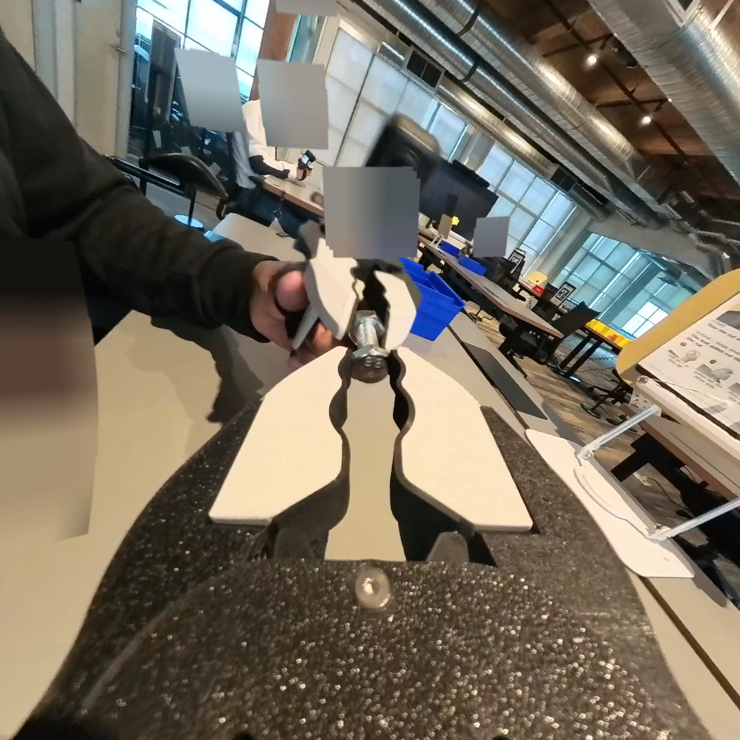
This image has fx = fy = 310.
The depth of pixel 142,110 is 344 cm.
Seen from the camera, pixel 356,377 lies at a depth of 13 cm.
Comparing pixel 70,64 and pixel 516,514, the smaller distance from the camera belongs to pixel 516,514.
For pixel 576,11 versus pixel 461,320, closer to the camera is pixel 461,320.
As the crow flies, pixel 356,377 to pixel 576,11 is 492 cm.
